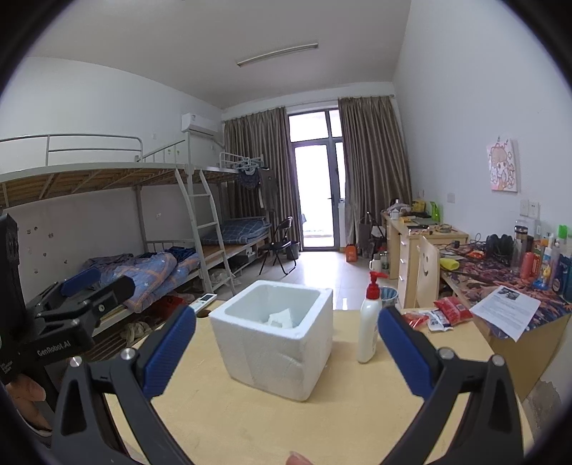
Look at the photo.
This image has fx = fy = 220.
Input: I want to know how far the spot at [156, 213] is from the camera.
Output: Its depth is about 8.7 ft.
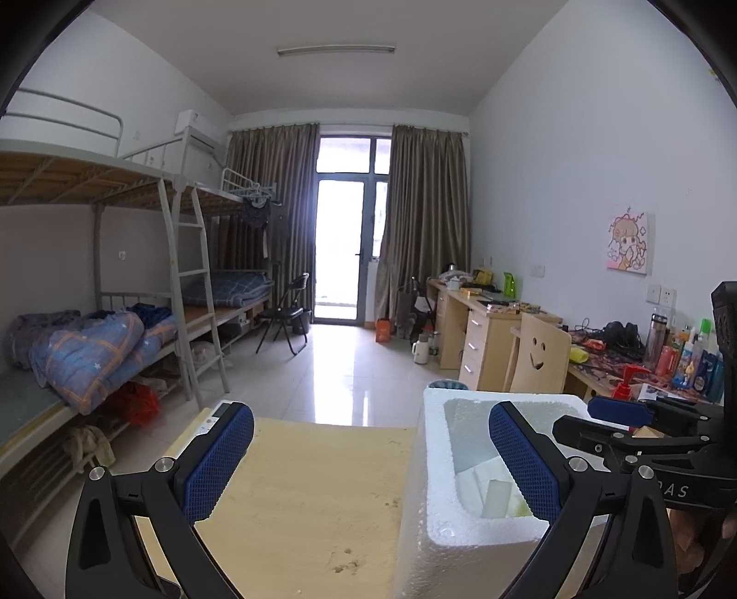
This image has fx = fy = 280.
Input: I want to know how far the spot at [424, 248] is from the camera.
Output: Its depth is about 11.2 ft.
